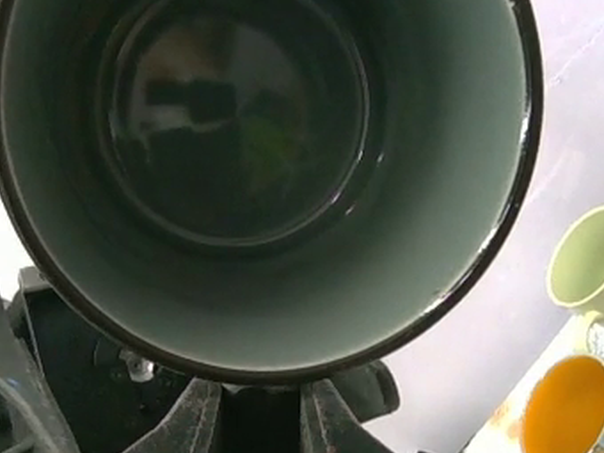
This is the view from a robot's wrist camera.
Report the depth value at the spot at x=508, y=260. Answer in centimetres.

About 71.0 cm.

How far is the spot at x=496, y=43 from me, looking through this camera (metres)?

About 0.124 m.

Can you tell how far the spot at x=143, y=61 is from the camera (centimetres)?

About 15.6 cm.

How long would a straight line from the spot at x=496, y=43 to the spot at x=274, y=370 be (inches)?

About 2.7 in.

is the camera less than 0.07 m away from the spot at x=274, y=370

No.

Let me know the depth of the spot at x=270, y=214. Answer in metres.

About 0.166 m.

